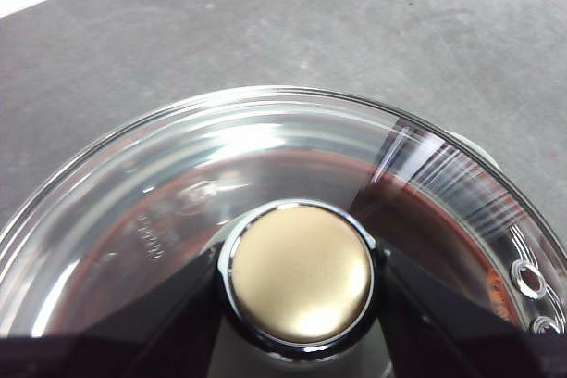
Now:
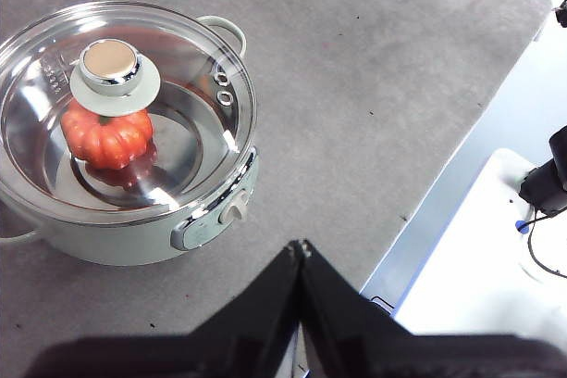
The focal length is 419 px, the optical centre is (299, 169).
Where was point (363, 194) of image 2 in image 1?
out of view
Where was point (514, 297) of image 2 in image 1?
out of view
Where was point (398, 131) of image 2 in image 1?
out of view
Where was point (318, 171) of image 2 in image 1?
out of view
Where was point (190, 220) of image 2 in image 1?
out of view
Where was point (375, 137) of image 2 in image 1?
out of view
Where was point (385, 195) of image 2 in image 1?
out of view
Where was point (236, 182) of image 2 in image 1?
out of view
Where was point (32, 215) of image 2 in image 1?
out of view
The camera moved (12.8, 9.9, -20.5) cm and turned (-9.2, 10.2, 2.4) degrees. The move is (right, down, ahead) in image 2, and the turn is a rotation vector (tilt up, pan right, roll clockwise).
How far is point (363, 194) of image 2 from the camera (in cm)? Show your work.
Match in image 1: out of view, so can't triangulate
Estimated depth ≈ 54.1 cm
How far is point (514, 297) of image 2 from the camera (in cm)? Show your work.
Match in image 1: out of view, so can't triangulate
Estimated depth ≈ 57.2 cm
